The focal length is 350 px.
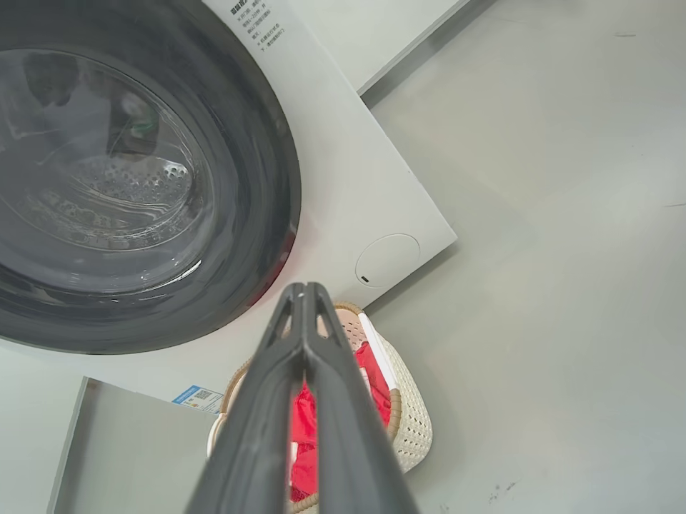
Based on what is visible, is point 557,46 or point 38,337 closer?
point 38,337

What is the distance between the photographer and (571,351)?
0.429 metres

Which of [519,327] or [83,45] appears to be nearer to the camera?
[83,45]

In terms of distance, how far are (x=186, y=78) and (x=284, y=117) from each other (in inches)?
3.94

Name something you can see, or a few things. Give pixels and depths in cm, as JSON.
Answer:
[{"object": "basket", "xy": [416, 428], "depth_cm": 42.0}]

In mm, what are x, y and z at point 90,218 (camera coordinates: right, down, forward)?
(-328, -51, 439)

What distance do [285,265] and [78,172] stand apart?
0.279 m

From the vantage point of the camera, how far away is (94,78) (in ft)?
1.132

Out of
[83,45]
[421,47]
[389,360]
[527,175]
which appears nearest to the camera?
[83,45]

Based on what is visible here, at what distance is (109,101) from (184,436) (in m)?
0.774

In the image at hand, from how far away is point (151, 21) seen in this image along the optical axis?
0.310m

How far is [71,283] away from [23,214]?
104 millimetres

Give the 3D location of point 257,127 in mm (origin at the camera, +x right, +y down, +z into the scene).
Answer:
(-91, -137, 380)

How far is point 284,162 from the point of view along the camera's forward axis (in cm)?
40.6

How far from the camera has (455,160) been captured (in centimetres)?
76.0

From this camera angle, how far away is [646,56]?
2.011ft

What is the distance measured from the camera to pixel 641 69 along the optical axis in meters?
0.603

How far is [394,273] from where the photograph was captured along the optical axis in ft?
1.944
